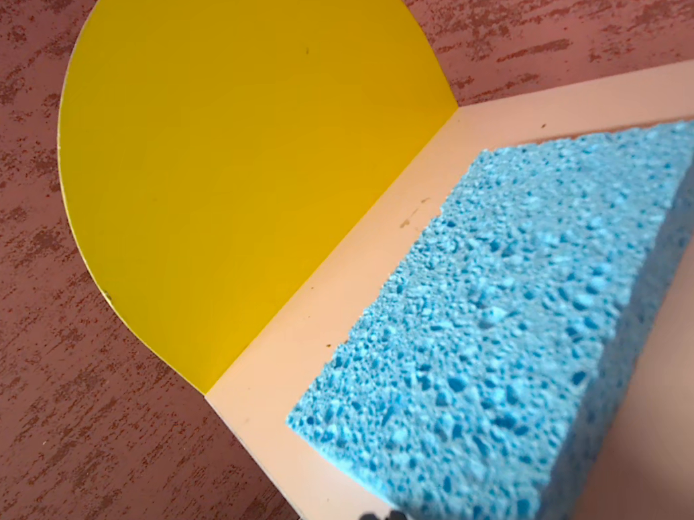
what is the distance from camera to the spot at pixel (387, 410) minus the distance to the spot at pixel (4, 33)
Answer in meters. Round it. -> -0.37 meters
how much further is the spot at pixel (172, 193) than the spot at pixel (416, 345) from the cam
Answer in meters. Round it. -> 0.07 meters
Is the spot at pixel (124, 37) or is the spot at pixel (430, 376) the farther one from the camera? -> the spot at pixel (124, 37)
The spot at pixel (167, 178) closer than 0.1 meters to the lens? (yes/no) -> no
